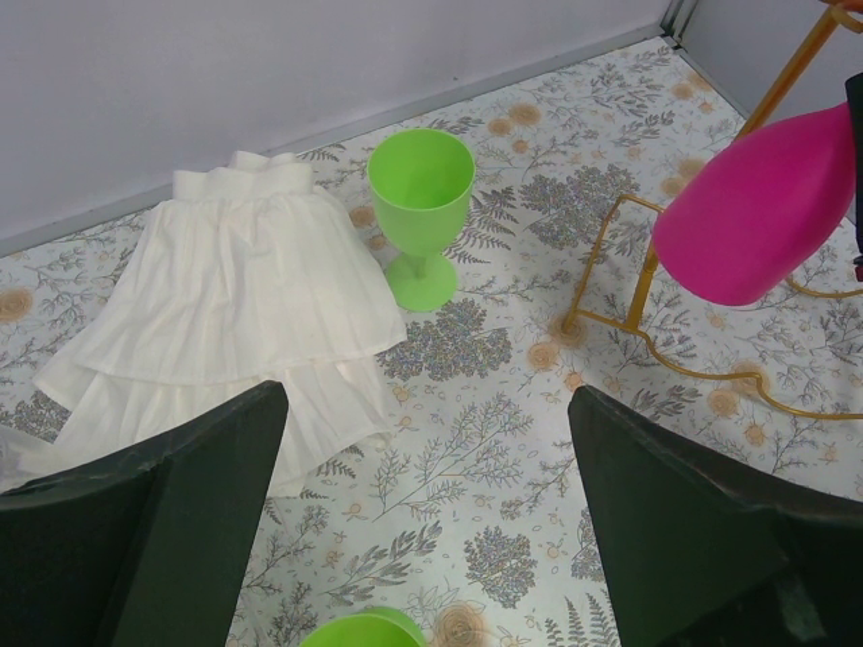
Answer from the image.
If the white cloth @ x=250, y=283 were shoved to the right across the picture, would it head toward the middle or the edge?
The middle
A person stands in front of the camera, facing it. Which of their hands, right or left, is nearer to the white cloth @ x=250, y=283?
Right
